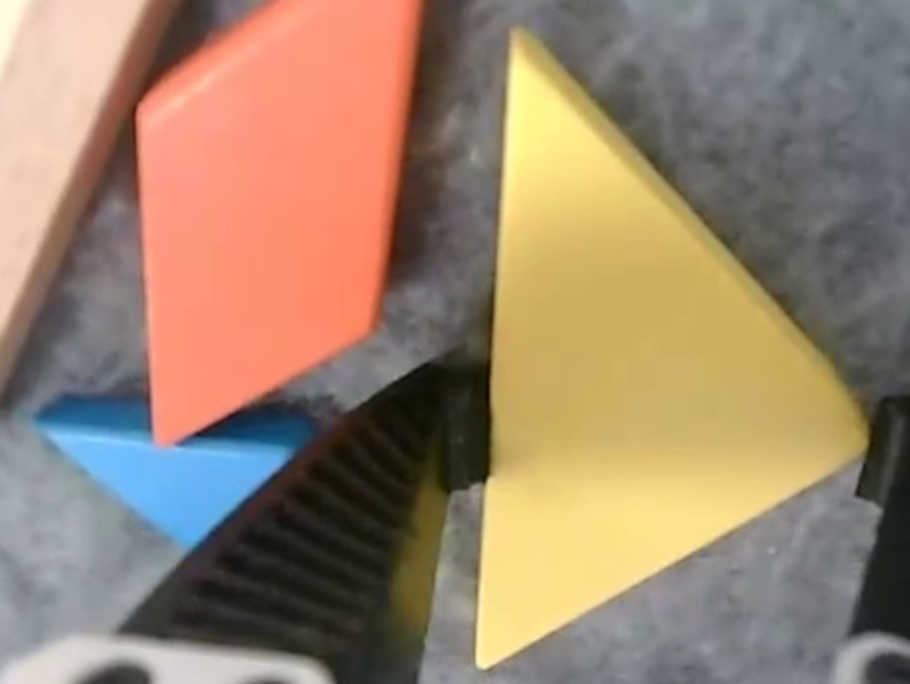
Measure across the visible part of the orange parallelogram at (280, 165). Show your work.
Actual size ≈ 2.7 cm
Opposite edges: (134, 145), (400, 182)
Size in pixels = √((400 - 134)² + (182 - 145)²) = 269 px
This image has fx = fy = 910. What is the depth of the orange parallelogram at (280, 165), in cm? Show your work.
Depth = focal length · actual size / size in pixels = 910 · 2.7 / 269 = 9.1 cm
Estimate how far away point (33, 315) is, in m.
0.115
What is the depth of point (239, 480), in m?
0.122
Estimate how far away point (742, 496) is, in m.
0.118
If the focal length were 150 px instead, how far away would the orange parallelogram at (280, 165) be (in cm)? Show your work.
Depth = focal length · actual size / size in pixels = 150 · 2.7 / 269 = 1.5 cm
